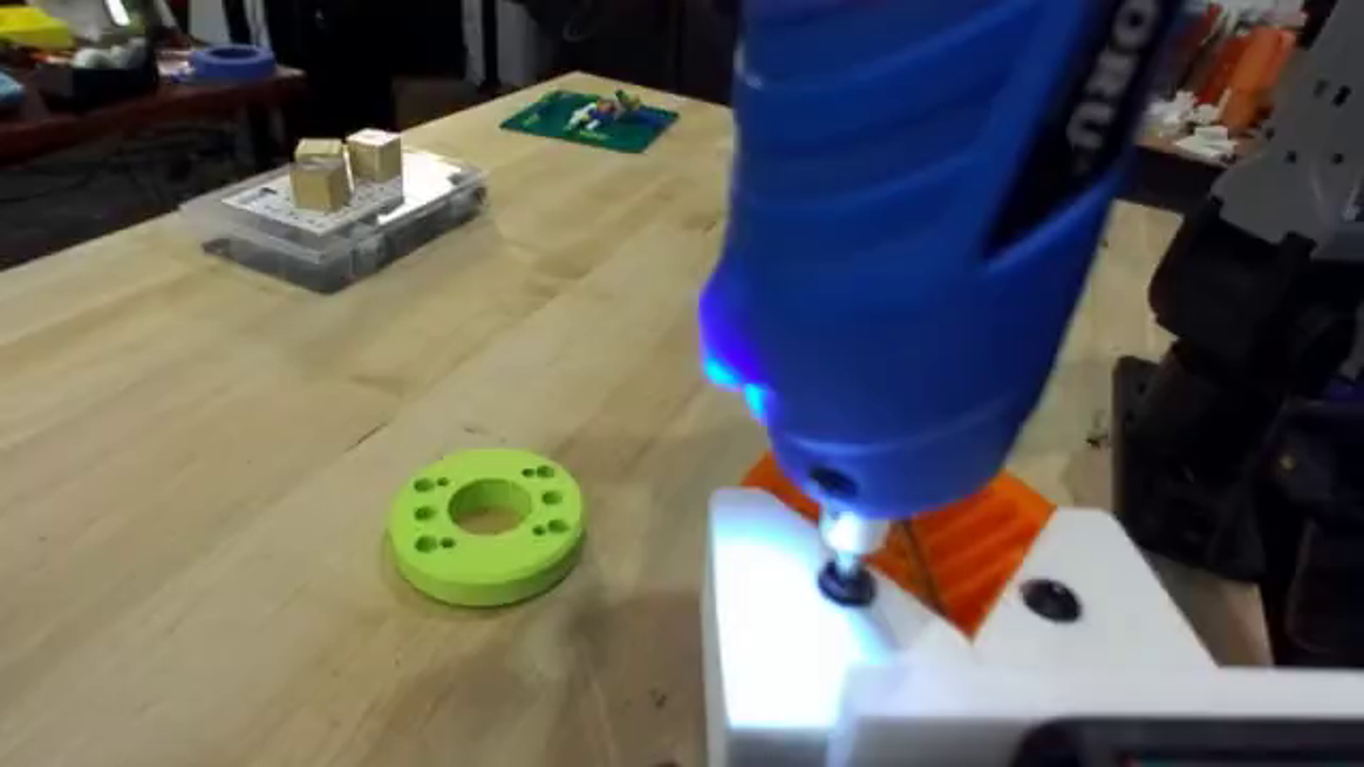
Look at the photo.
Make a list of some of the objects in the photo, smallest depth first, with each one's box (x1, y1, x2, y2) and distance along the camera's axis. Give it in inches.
- green plastic ring: [388, 450, 584, 605], 13.2 in
- clear plastic organizer box: [181, 151, 486, 292], 21.5 in
- small wooden cube: [290, 158, 352, 213], 21.6 in
- small wooden cube: [294, 138, 343, 162], 22.5 in
- small wooden cube: [345, 128, 403, 183], 23.8 in
- blue tape roll: [190, 45, 275, 81], 48.3 in
- orange plastic part: [1196, 36, 1249, 104], 64.8 in

